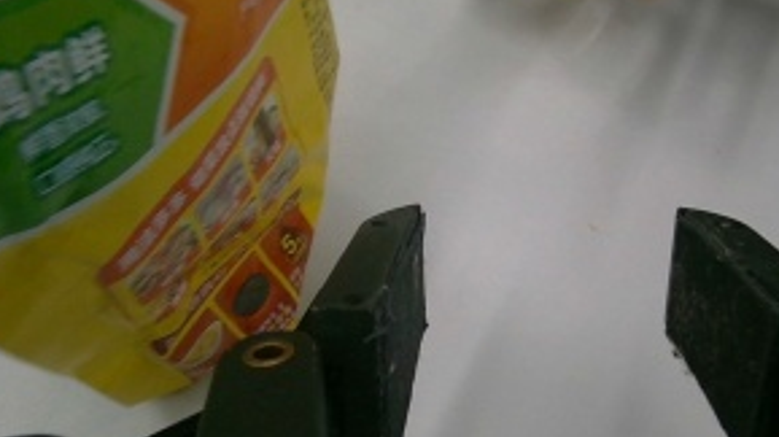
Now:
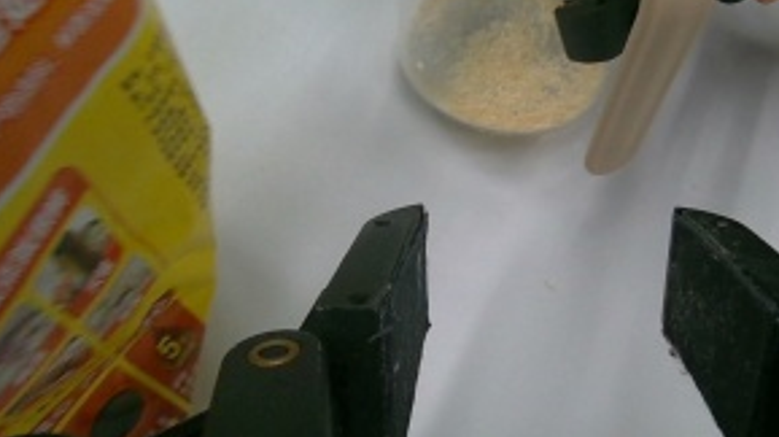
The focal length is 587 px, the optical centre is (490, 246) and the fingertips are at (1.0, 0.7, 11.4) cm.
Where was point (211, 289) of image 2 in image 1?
[319, 203]
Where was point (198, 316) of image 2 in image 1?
[310, 223]
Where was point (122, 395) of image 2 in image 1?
[256, 277]
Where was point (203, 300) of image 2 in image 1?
[314, 210]
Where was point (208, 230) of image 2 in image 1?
[326, 147]
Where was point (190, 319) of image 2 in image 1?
[304, 223]
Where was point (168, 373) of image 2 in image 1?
[287, 266]
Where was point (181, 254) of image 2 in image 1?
[310, 160]
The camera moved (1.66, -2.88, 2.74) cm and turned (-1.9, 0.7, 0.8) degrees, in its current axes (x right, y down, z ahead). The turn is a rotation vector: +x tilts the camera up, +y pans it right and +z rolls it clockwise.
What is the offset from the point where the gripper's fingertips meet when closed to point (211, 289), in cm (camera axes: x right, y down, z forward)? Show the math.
Same point in image 1: (319, 203)
Lens distortion: small
With the camera's turn undone = (319, 203) rotated by (1.9, -0.7, -0.8) degrees = (310, 186)
Shift in y = 186 − 289 = -103 px
Pixels from centre = 186 − 246 = -60 px
Depth = (focal length × move down − pixels from centre × move ahead) / shift = (587 × (-2.88) − (-60) × 2.74) / (-103) = (-1690.56 − (-164.4)) / (-103) = -1526.16 / (-103) = 14.8 cm
Right of the camera = (x − centre x) × depth / focal length = (211 − 490) × 14.8 / 587 = -7.0 cm
Down from the camera = (y − centre y) × depth / focal length = (289 − 246) × 14.8 / 587 = 1.1 cm
From the fingertips = (right, down, depth) − fingertips = (-7.0, 1.1, 14.8) − (1.0, 0.7, 11.4) = (-8.0, 0.4, 3.4) cm
Would closing now pinch that exact spot? no
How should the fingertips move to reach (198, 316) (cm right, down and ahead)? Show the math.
Same point in image 1: (310, 223)
Lens distortion: small
With the camera's turn undone = (310, 223) rotated by (1.9, -0.7, -0.8) degrees = (301, 206)
Shift in y = 206 − 316 = -110 px
Pixels from centre = 206 − 246 = -40 px
Depth = (focal length × move down − pixels from centre × move ahead) / shift = (587 × (-2.88) − (-40) × 2.74) / (-110) = (-1690.56 − (-109.6)) / (-110) = -1580.96 / (-110) = 14.4 cm
Right of the camera = (x − centre x) × depth / focal length = (198 − 490) × 14.4 / 587 = -7.2 cm
Down from the camera = (y − centre y) × depth / focal length = (316 − 246) × 14.4 / 587 = 1.7 cm
From the fingertips = (right, down, depth) − fingertips = (-7.2, 1.7, 14.4) − (1.0, 0.7, 11.4) = (-8.2, 1.0, 3.0) cm
Would closing now pinch that exact spot? no
